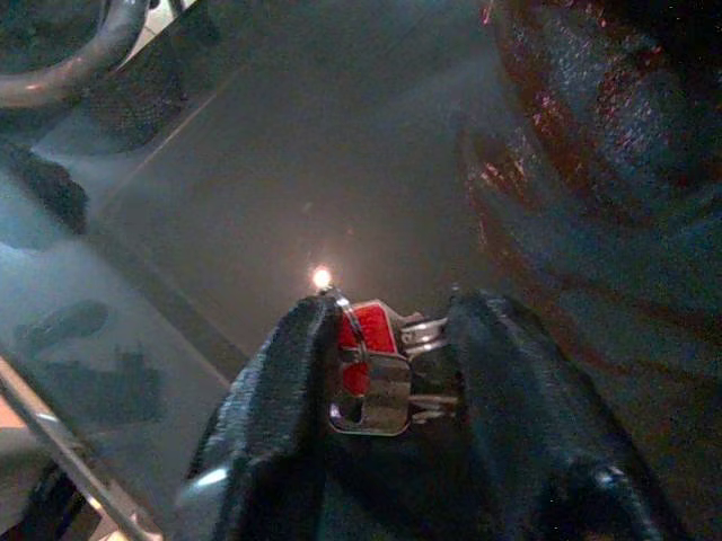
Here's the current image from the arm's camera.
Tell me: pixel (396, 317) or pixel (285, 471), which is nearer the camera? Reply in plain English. Pixel (285, 471) is in front.
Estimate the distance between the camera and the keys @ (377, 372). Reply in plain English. It's roughly 4.1 in from the lens.
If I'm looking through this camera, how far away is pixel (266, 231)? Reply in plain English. About 5.1 in from the camera.
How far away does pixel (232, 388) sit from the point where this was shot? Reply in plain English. Roughly 2.8 in.
